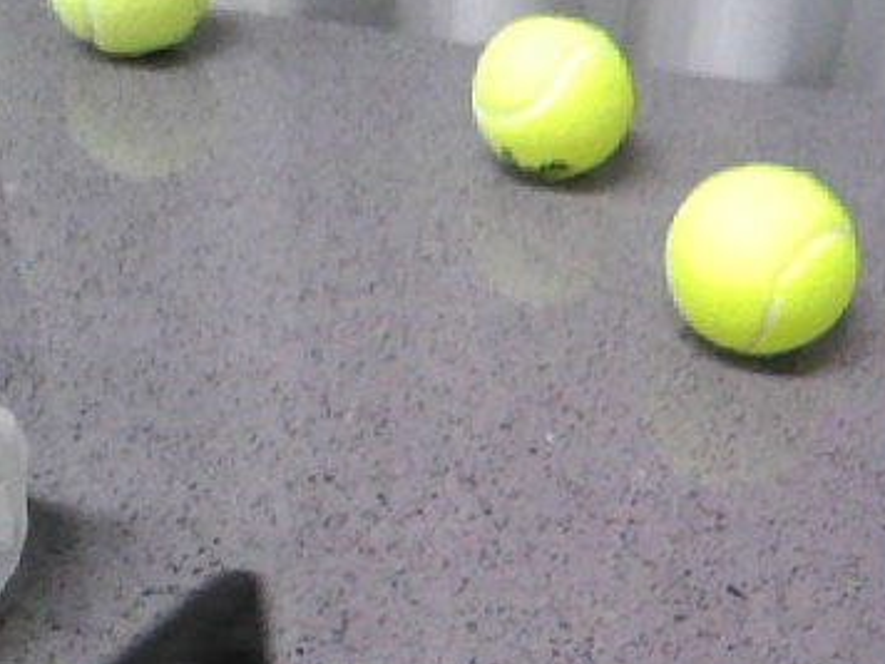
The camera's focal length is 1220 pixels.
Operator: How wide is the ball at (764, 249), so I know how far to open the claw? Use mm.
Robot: Best guess: 64mm.
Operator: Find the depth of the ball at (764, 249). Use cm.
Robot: The ball at (764, 249) sits about 39.8cm away.
